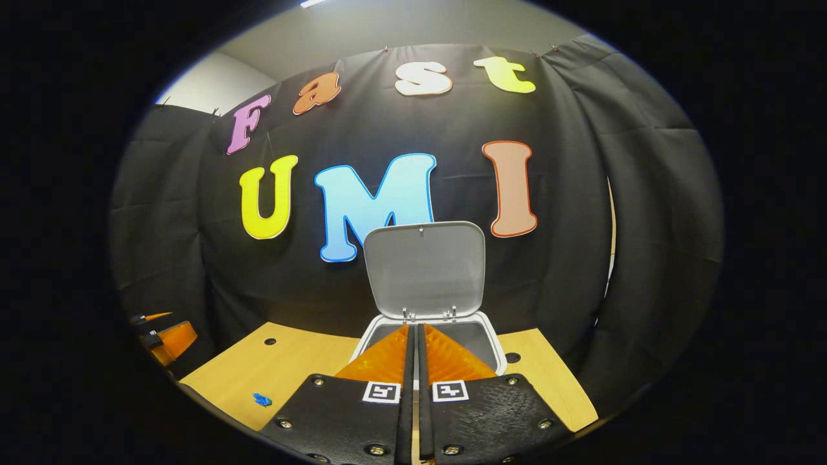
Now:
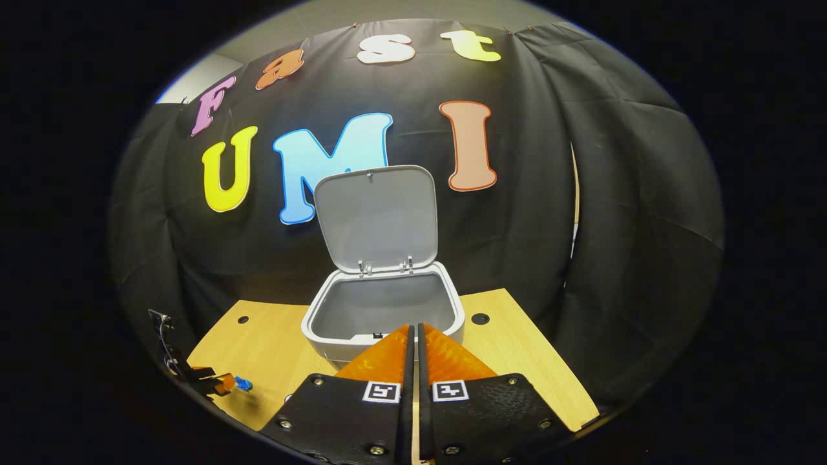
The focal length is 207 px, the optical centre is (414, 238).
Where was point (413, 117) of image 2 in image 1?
[456, 159]
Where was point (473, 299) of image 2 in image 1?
[507, 340]
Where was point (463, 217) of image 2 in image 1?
[504, 261]
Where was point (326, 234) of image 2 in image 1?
[372, 281]
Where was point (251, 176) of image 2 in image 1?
[291, 208]
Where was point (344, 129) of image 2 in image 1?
[387, 169]
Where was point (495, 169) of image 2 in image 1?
[535, 213]
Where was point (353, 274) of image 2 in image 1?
[396, 319]
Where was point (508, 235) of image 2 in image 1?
[545, 277]
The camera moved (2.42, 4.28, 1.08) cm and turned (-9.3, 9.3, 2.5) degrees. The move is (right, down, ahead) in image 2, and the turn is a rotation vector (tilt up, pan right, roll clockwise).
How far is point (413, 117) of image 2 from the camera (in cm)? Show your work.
Match in image 1: (456, 159)
Lens distortion: too large to triangulate
Estimated depth ≈ 48.7 cm
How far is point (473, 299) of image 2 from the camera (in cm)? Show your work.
Match in image 1: (507, 340)
Lens distortion: too large to triangulate
Estimated depth ≈ 66.8 cm
